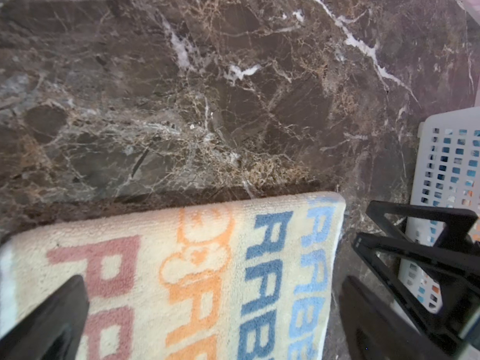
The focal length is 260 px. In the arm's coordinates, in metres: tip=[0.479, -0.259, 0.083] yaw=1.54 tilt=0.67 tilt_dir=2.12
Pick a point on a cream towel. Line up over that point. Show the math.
Cream towel: at (170, 291)
Where the gripper would land: (145, 227)
Gap right in the picture ≈ 0.014 m
Gap up in the picture ≈ -0.043 m
Picture right, in the arm's axes = (cos(yaw), sin(yaw)) = (cos(1.54), sin(1.54)) = (0.031, 1.000)
Picture up, in the arm's axes = (-sin(yaw), cos(yaw)) = (-1.000, 0.031)
Move = gap right * picture right + gap up * picture up = 0.014 * (0.031, 1.000) + (-0.043) * (-1.000, 0.031) = (0.043, 0.013) m
Goal = tip + move = (0.479, -0.259) + (0.043, 0.013) = (0.522, -0.246) m
Length of the move = sqrt(0.043^2 + 0.013^2) = 0.045 m
Lined up before the move (within 0.02 m)? 0.045 >= 0.02, so no
